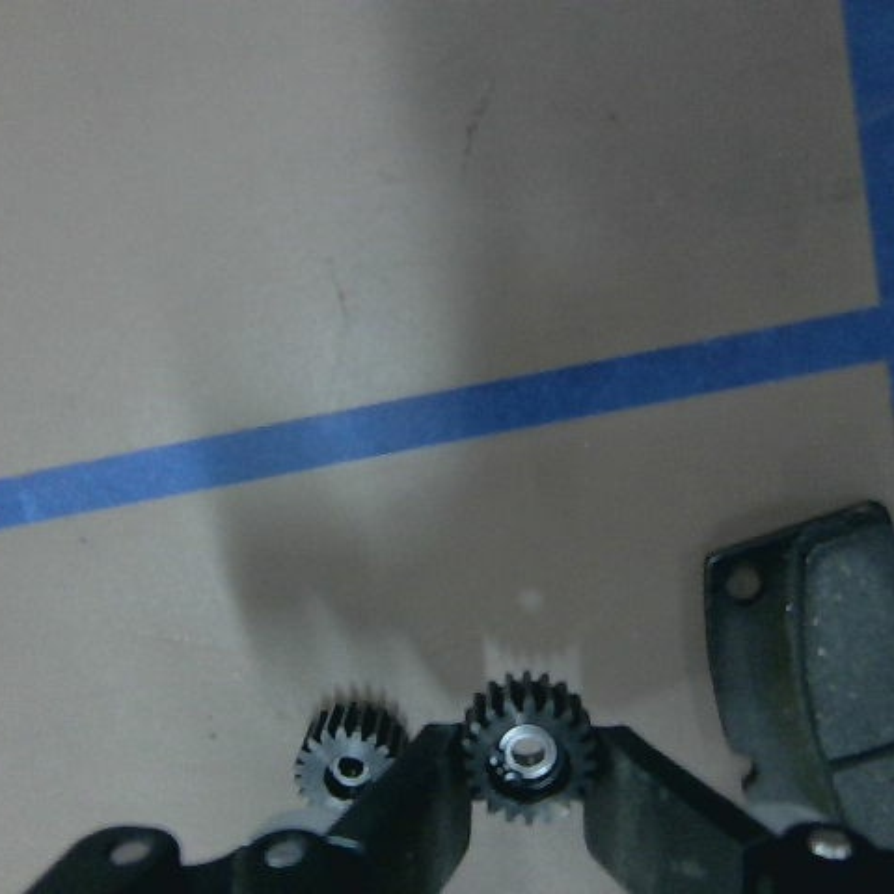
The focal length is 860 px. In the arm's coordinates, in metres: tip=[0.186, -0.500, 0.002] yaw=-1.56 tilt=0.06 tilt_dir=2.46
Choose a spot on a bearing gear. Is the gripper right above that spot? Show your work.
Bearing gear: pixel (531, 745)
Where the gripper would land: (522, 760)
Gap right in the picture: about 0.001 m
Gap up in the picture: about 0.011 m
Picture right, in the arm's axes = (cos(yaw), sin(yaw)) = (cos(-1.56), sin(-1.56)) = (0.011, -1.000)
Picture up, in the arm's axes = (-sin(yaw), cos(yaw)) = (1.000, 0.011)
Move = gap right * picture right + gap up * picture up = 0.001 * (0.011, -1.000) + 0.011 * (1.000, 0.011) = (0.011, -0.001) m
Goal = tip + move = (0.186, -0.500) + (0.011, -0.001) = (0.197, -0.501) m
Distance to move = sqrt(0.011^2 + (-0.001)^2) = 0.011 m
Lined up (within 0.02 m)? 0.011 < 0.02, so yes
